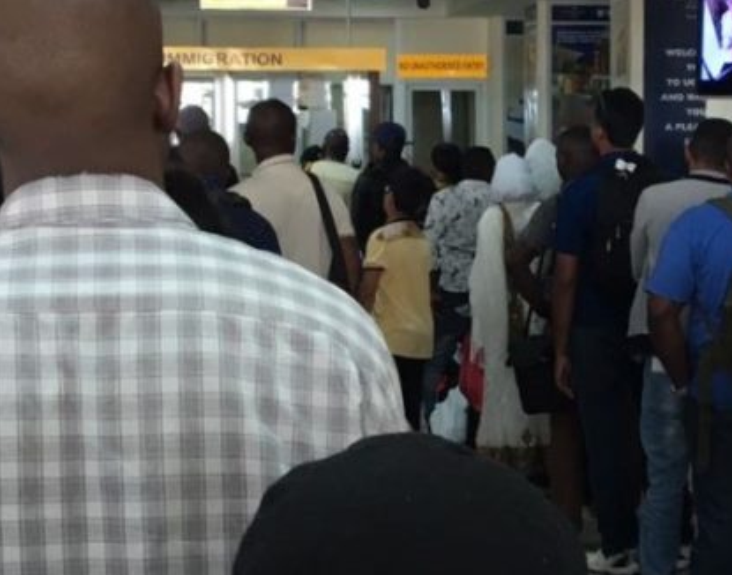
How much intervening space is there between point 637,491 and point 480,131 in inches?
604

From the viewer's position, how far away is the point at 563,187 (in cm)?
688

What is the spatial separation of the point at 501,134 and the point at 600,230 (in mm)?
14709

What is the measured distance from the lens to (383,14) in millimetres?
22423

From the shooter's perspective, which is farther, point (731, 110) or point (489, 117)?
point (489, 117)

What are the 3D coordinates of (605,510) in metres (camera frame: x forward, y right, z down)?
(6.94, 0.89, 0.83)

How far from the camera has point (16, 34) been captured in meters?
1.63

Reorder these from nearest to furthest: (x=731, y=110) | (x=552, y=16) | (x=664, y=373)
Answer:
(x=664, y=373)
(x=731, y=110)
(x=552, y=16)

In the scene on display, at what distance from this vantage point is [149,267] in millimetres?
1619

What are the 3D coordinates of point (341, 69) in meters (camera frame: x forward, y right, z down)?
(19.72, -0.24, -2.24)

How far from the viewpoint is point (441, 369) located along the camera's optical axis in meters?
8.49

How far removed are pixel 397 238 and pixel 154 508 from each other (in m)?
6.51

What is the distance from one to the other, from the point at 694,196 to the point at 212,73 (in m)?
14.3

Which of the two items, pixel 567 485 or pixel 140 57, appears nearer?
pixel 140 57

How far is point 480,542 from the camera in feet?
3.49

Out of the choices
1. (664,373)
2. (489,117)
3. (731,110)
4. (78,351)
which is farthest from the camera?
(489,117)

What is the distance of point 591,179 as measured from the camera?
671 centimetres

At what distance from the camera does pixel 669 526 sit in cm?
634

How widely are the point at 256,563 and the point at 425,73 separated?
19.8m

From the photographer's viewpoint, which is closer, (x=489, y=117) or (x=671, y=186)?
(x=671, y=186)

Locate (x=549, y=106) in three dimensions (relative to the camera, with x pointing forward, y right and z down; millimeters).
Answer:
(16493, 1602, -1576)

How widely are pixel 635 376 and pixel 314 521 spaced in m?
5.90

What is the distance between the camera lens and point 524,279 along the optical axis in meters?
7.35
